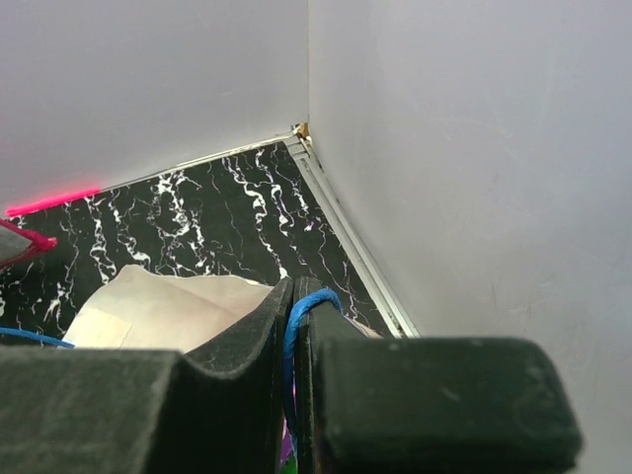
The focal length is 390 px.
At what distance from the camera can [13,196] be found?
2.226 feet

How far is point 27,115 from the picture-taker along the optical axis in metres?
0.597

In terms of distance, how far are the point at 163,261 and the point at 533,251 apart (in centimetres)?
53.4

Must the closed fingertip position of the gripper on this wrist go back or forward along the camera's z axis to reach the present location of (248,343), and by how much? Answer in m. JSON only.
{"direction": "back", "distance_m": 0.065}

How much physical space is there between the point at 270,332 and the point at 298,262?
0.543 metres

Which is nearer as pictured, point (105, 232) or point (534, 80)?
point (534, 80)

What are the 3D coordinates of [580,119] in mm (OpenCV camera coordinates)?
(162, -74, 237)

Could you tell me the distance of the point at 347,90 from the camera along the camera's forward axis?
22.46 inches

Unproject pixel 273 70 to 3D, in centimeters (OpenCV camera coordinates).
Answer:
(-8.0, -31.2, 70.9)

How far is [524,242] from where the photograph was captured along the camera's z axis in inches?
12.39

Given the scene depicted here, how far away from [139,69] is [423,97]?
47.2cm

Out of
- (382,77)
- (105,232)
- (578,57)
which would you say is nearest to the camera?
(578,57)

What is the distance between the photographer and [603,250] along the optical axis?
250 mm

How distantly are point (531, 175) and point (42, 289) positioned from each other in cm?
67.8

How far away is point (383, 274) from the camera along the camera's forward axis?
627 mm

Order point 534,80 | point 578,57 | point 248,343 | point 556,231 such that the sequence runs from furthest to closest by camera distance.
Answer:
point 556,231, point 534,80, point 578,57, point 248,343

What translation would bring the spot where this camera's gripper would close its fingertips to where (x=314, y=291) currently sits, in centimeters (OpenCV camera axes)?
(0.7, -0.1, -2.7)

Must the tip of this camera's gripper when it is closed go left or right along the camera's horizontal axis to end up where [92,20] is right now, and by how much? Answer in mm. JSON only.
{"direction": "left", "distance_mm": 309}

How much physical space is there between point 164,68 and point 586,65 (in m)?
0.604

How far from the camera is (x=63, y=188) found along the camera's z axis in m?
0.707

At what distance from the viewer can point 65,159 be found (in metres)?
0.672

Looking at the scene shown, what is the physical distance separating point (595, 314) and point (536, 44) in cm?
19.0

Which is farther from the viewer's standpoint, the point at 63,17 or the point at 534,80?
the point at 63,17

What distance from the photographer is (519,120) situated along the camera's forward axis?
0.921ft

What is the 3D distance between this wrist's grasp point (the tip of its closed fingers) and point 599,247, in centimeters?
22.0

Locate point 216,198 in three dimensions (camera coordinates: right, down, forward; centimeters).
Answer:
(-18.3, -7.6, 70.9)

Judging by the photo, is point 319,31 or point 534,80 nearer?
point 534,80
